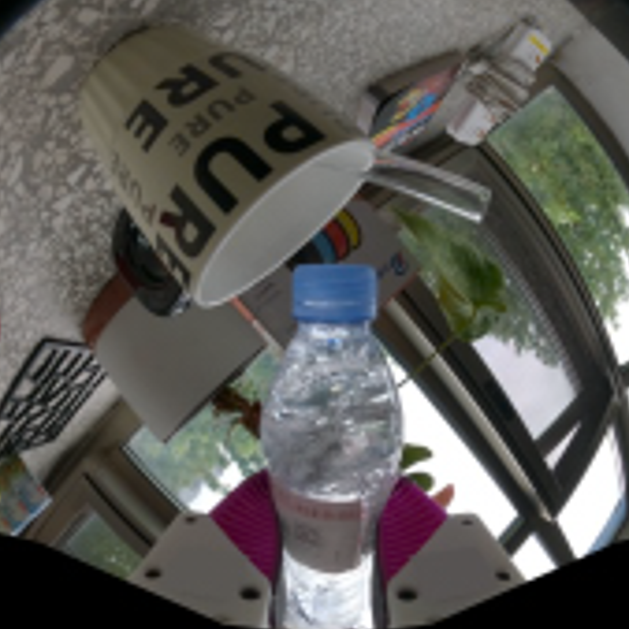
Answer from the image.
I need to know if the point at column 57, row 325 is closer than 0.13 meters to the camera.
No
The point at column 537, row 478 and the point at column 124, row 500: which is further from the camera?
The point at column 537, row 478
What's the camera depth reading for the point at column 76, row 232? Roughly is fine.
0.18 meters
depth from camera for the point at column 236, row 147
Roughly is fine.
0.08 meters
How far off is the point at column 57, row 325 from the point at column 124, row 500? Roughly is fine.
0.52 meters
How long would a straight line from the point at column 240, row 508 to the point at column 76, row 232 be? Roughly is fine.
0.21 meters
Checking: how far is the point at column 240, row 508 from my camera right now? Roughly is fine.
0.10 meters
